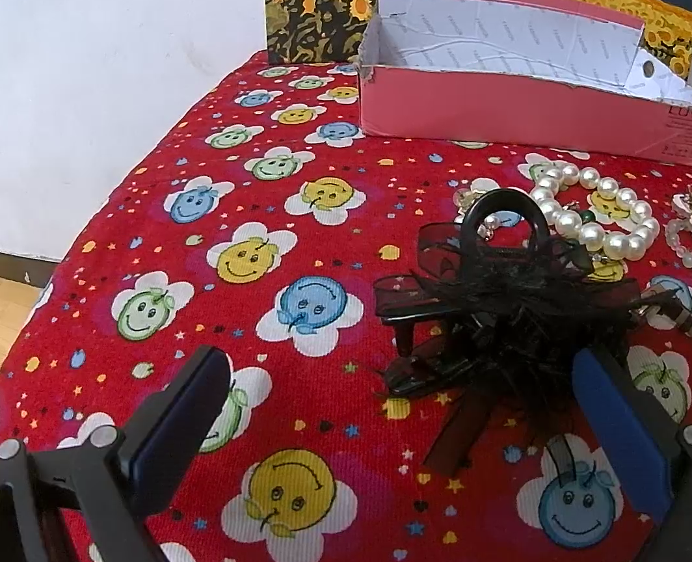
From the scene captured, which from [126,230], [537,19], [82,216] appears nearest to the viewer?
[126,230]

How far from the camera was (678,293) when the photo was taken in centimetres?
13.8

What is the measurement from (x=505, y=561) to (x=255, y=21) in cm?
51.6

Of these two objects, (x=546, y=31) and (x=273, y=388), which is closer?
(x=273, y=388)

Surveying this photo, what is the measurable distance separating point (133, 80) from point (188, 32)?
0.407ft

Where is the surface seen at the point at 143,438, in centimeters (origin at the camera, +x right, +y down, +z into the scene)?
(-4.3, 3.4, 7.2)

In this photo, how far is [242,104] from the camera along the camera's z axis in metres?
0.298

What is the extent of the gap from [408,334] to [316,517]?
0.064 metres

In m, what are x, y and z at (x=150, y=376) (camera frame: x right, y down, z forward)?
(-0.075, 0.037, 0.137)

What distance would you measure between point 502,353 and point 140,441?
0.101m

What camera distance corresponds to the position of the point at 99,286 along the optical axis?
170 mm

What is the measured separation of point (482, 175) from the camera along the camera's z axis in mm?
207

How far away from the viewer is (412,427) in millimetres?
119

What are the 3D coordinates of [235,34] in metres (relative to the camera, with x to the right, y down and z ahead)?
(-0.146, -0.294, 0.409)

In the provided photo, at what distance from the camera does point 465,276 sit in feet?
0.373

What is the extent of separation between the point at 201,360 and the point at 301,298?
6.3cm

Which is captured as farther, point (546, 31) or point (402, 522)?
point (546, 31)

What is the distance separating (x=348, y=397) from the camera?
5.07 inches

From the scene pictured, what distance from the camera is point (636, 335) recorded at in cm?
12.9

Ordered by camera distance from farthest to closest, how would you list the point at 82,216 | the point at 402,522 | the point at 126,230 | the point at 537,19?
the point at 82,216 > the point at 537,19 > the point at 126,230 > the point at 402,522

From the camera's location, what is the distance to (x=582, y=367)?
95 mm

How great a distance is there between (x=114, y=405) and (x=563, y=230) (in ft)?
0.666

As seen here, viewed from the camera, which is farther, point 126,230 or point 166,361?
point 126,230
